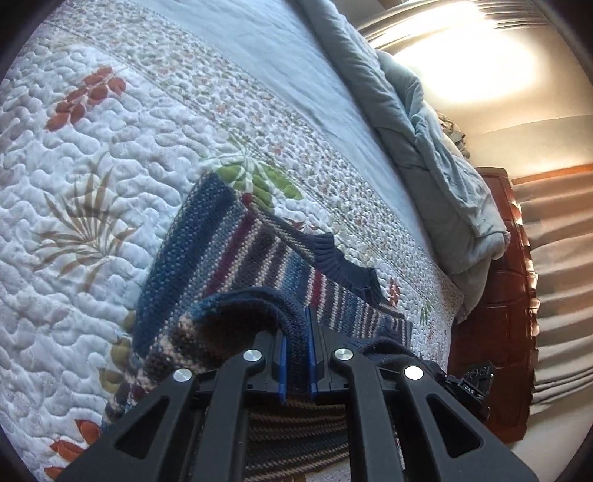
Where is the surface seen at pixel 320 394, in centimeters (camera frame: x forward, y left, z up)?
(6.3, -0.8, -4.6)

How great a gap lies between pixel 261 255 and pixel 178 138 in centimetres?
14.1

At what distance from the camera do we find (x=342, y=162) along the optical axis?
401 mm

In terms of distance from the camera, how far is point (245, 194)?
215 millimetres

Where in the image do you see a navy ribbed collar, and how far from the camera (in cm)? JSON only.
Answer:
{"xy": [345, 267], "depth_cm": 31.8}

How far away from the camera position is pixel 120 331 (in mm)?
117

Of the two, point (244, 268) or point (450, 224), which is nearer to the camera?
point (244, 268)

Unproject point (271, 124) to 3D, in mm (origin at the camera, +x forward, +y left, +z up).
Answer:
(287, 34, 181)

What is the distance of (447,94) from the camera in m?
1.033

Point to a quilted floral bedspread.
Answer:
[93, 156]

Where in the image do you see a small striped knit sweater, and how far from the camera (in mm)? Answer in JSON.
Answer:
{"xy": [237, 256], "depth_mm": 179}

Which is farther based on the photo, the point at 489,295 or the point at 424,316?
the point at 489,295

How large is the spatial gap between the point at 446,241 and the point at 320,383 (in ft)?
2.658

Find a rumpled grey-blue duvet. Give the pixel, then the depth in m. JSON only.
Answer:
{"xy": [437, 148], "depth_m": 0.614}

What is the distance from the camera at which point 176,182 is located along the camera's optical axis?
0.570ft

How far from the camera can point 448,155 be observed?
61.5 cm

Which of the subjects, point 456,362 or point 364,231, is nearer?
point 364,231

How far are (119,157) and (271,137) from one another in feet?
0.658

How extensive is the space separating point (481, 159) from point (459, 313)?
45.78 inches

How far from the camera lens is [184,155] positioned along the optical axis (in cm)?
18.2

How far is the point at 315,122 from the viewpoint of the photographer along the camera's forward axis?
1.243ft
